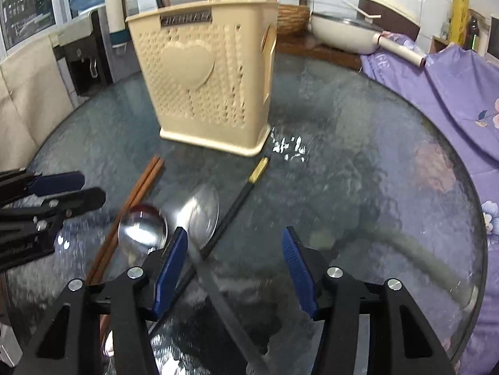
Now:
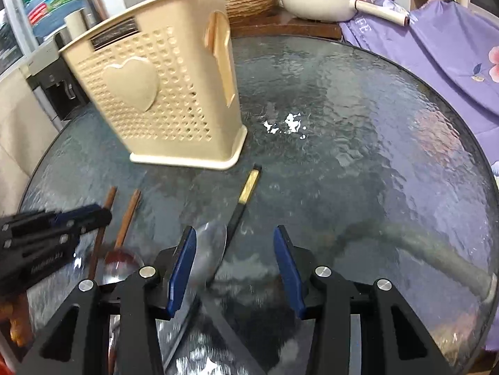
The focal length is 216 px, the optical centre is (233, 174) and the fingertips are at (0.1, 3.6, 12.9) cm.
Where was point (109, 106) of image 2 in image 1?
[157, 80]
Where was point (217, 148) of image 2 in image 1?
[246, 136]
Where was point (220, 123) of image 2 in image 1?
[256, 115]
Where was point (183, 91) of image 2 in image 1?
[233, 81]
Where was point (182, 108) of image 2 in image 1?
[227, 95]
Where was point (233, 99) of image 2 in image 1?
[267, 99]
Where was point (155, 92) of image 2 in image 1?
[207, 76]
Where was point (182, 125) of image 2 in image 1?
[222, 110]
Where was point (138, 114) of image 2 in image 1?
[183, 92]
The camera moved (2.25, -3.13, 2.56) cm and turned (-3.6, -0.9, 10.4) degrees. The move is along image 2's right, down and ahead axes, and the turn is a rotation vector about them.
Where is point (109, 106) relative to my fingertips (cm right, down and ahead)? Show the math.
In image 1: (157, 80)
Lens distortion: too large to triangulate
Depth by eye: about 17.2 cm
Right of the camera: about -11.8 cm
Down from the camera: about -6.4 cm
Offset = (right, down, depth) - fingertips = (-11.8, -6.4, 17.2) - (0.1, 3.6, 12.9) = (-11.9, -10.0, 4.3) cm
Between the fingers? no
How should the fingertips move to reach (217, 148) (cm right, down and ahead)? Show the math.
In image 1: (246, 136)
Lens distortion: small
With the camera's turn undone = (246, 136) rotated by (3.6, 0.9, -10.4) degrees = (241, 120)
Shift in y = 120 - 148 = -28 px
Pixels from centre = 120 - 174 = -54 px
Depth = (focal length * move down - pixels from centre * move ahead) / shift = (216 * (-3.13) - (-54) * 2.56) / (-28) = (-676.08 - (-138.24)) / (-28) = -537.84 / (-28) = 19.2 cm
Right of the camera = (x - centre x) * depth / focal length = (217 - 233) * 19.2 / 216 = -1.4 cm
Down from the camera = (y - centre y) * depth / focal length = (148 - 174) * 19.2 / 216 = -2.3 cm
Offset = (right, down, depth) - fingertips = (-1.4, -2.3, 19.2) - (0.1, 3.6, 12.9) = (-1.5, -5.9, 6.3) cm
Between the fingers? no
